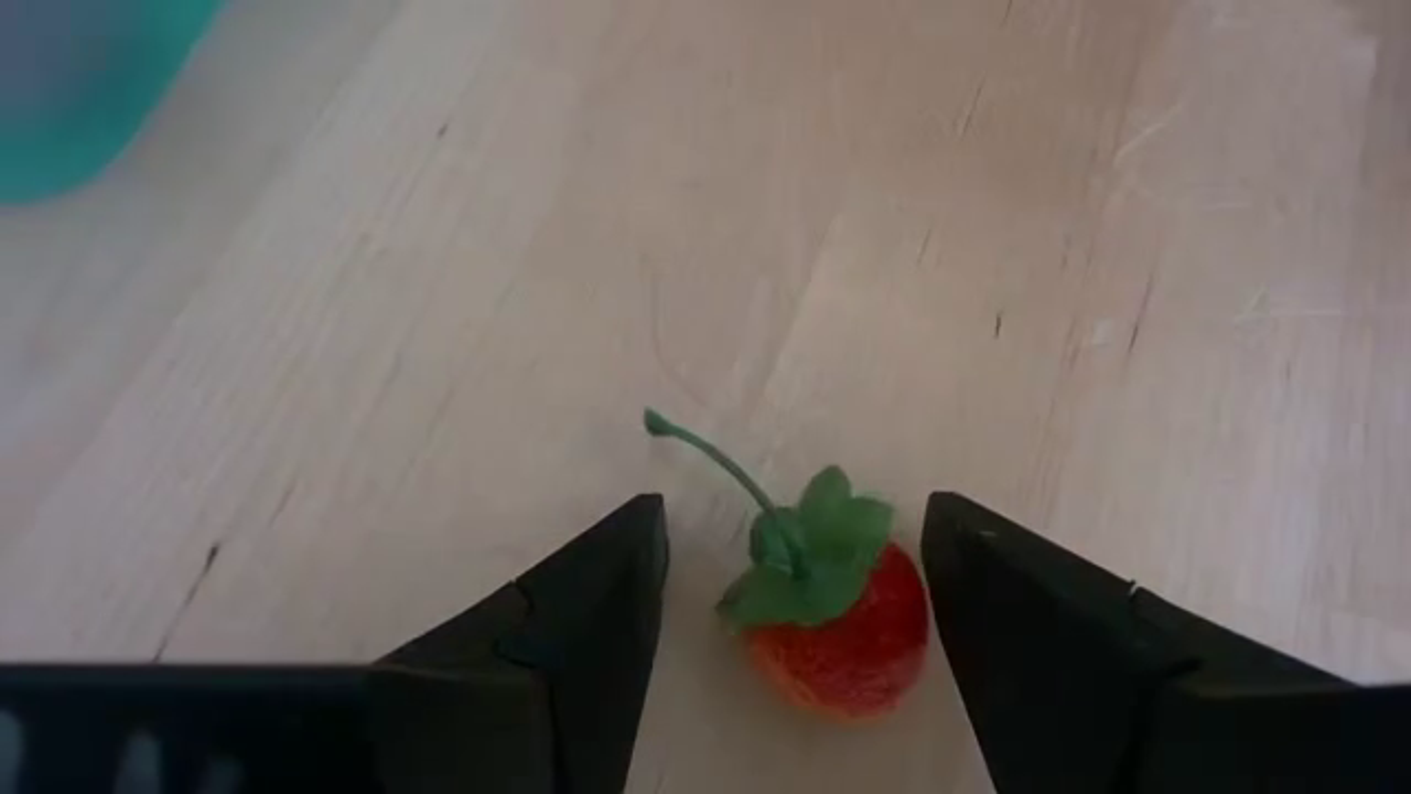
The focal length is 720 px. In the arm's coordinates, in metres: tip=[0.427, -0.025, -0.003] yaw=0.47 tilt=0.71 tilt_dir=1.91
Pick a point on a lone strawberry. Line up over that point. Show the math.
Lone strawberry: pixel (834, 625)
Going straight down, the gripper lands at: (777, 528)
Offset right in the image ≈ 0.005 m
Offset up in the image ≈ -0.015 m
Image right, in the arm's axes = (cos(yaw), sin(yaw)) = (cos(0.47), sin(0.47)) = (0.892, 0.453)
Image up, in the arm's axes = (-sin(yaw), cos(yaw)) = (-0.453, 0.892)
Move = offset right × image right + offset up × image up = 0.005 × (0.892, 0.453) + (-0.015) × (-0.453, 0.892) = (0.011, -0.011) m
Goal = tip + move = (0.427, -0.025) + (0.011, -0.011) = (0.438, -0.036) m
Length of the move = √(0.011² + (-0.011)²) = 0.016 m
Lined up before moving (within 0.02 m)? 0.016 < 0.02, so yes
